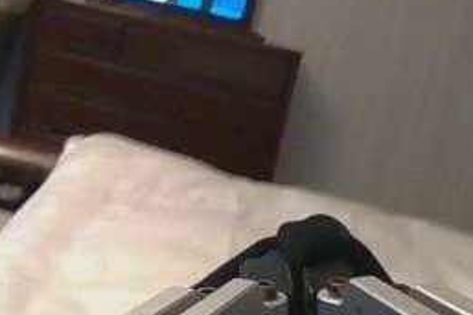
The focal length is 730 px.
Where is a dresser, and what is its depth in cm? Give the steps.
Position in the image: (199, 93)
Edges: (25, 65), (286, 108)
Span in the image = √((286 - 25)² + (108 - 65)²) = 265 px
Real span ≈ 108.3 cm
Distance = focal length × real span / span in the image = 730 × 108.3 / 265 = 298.3 cm
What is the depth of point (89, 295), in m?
0.82
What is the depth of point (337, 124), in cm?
349.7
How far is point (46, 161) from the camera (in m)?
1.59
